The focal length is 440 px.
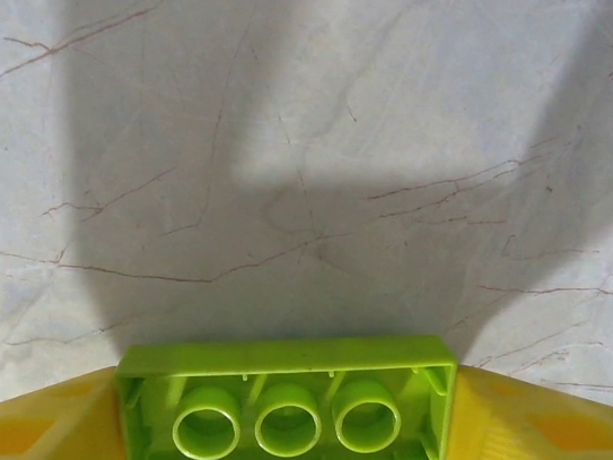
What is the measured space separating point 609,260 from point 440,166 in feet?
0.15

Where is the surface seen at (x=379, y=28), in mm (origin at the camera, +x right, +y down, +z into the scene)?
(13, -36, 79)

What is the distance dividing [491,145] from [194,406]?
0.08 meters

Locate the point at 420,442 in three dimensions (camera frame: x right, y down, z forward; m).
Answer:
(0.025, 0.047, 0.099)

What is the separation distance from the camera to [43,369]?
91 mm

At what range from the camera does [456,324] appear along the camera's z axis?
0.10 meters

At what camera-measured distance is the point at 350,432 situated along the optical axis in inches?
3.68

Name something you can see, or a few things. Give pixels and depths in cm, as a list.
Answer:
- lime green lego (283, 414): 9.3 cm

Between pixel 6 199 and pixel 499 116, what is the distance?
0.313ft

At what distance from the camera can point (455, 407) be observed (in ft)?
0.29

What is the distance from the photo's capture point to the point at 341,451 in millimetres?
97

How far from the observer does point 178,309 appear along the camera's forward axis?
9.1 cm

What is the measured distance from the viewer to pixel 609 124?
89mm

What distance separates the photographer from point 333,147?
0.09 metres

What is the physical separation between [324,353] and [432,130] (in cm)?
4.8

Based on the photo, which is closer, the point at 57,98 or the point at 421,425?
the point at 57,98
